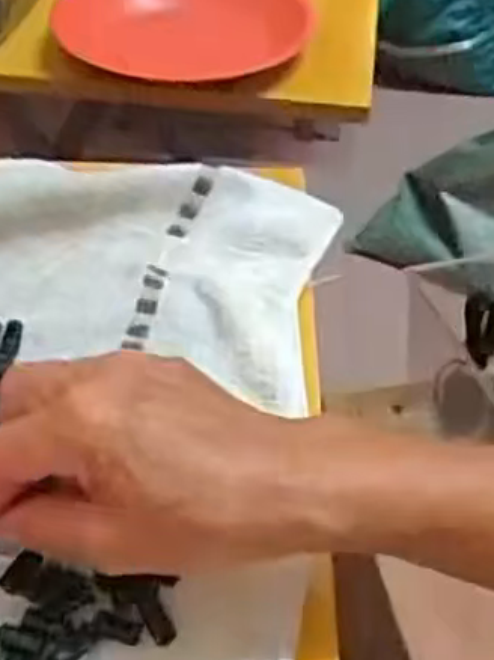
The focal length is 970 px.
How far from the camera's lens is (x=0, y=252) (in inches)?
21.12

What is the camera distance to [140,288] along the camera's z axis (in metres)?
0.518

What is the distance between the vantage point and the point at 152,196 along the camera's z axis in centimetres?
55.6

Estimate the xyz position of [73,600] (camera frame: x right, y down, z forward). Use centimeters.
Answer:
(-6.7, 10.4, 38.0)

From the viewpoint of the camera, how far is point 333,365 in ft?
4.515

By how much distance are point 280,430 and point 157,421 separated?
46 millimetres

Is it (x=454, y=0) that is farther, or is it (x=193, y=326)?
(x=454, y=0)

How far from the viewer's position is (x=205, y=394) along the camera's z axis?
0.353 m

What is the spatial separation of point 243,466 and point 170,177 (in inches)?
10.57

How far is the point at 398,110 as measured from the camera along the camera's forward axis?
167.9 cm

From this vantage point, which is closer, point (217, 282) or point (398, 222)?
point (217, 282)

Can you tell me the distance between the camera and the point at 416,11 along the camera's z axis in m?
1.546

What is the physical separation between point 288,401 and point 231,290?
88 mm

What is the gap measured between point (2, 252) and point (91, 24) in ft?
0.986

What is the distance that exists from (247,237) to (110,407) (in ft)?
0.804

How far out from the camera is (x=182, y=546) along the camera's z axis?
1.103ft

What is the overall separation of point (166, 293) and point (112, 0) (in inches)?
13.28

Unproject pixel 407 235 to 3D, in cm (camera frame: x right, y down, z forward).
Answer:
(21.9, -12.8, 131.6)

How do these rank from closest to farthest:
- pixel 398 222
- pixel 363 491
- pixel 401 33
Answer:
pixel 363 491 → pixel 398 222 → pixel 401 33

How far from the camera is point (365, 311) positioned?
1370mm

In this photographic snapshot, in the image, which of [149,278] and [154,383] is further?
[149,278]

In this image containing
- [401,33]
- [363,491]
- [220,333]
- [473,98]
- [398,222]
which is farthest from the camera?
[473,98]

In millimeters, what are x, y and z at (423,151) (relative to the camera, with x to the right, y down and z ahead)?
(323, -325, 1757)
